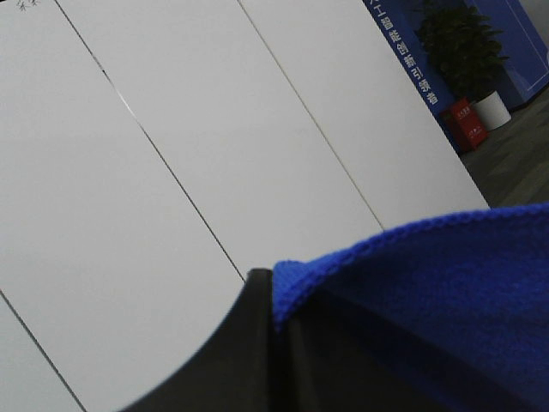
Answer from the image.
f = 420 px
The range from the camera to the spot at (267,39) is 117.0 cm.
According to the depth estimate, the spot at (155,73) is 103.9 cm from the camera.
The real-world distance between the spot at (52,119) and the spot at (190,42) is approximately 38.3 cm.
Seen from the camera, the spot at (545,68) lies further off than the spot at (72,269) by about 333.0 cm.
